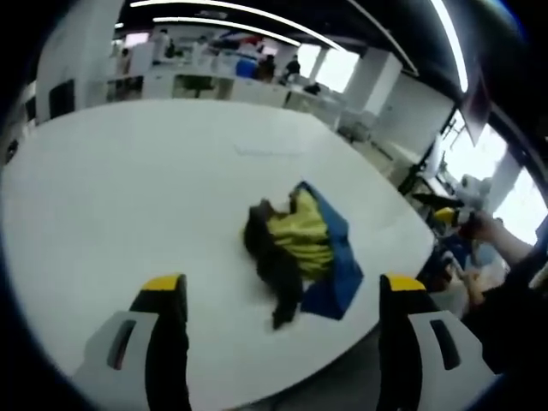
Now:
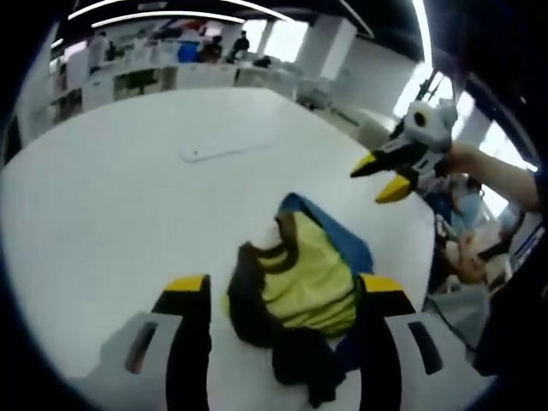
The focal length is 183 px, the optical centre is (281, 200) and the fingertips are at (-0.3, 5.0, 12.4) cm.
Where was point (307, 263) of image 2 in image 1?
[299, 214]
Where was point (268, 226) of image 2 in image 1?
[284, 201]
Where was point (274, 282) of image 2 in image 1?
[276, 221]
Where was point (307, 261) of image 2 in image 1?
[299, 212]
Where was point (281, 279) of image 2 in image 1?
[280, 222]
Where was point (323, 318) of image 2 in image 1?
[301, 249]
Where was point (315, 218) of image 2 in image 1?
[313, 195]
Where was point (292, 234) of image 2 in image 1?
[295, 199]
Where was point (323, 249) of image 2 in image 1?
[311, 209]
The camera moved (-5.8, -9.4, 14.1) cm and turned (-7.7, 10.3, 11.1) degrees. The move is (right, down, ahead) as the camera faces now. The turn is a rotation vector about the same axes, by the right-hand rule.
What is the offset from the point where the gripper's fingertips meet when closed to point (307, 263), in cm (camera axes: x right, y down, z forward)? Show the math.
Same point in image 1: (299, 214)
Lens distortion: small
Corrected for the turn = (299, 214) rotated by (7.7, -10.3, -11.1) degrees = (266, 189)
Disparity in y = 189 - 263 = -74 px
Pixels from centre = 189 - 200 = -11 px
Depth = (focal length * move down - pixels from centre * move ahead) / disparity = (183 * (-9.4) - (-11) * 14.1) / (-74) = (-1720.2 - (-155.1)) / (-74) = -1565.1 / (-74) = 21.1 cm
Right of the camera: about 3.2 cm
Down from the camera: about 7.6 cm
From the fingertips = (right, down, depth) - fingertips = (3.2, 7.6, 21.1) - (-0.3, 5.0, 12.4) = (3.5, 2.6, 8.7) cm
If I closed now, would that point be between the fingertips? no
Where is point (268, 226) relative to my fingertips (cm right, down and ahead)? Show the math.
Same point in image 1: (284, 201)
Lens distortion: small
Corrected for the turn = (284, 201) rotated by (7.7, -10.3, -11.1) degrees = (249, 179)
Disparity in y = 179 - 226 = -47 px
Pixels from centre = 179 - 200 = -21 px
Depth = (focal length * move down - pixels from centre * move ahead) / disparity = (183 * (-9.4) - (-21) * 14.1) / (-47) = (-1720.2 - (-296.1)) / (-47) = -1424.1 / (-47) = 30.3 cm
Right of the camera = (x - centre x) * depth / focal length = (268 - 281) * 30.3 / 183 = -2.2 cm
Down from the camera = (y - centre y) * depth / focal length = (226 - 200) * 30.3 / 183 = 4.3 cm
From the fingertips = (right, down, depth) - fingertips = (-2.2, 4.3, 30.3) - (-0.3, 5.0, 12.4) = (-1.9, -0.7, 17.9) cm
If I closed now, would that point be between the fingertips? no
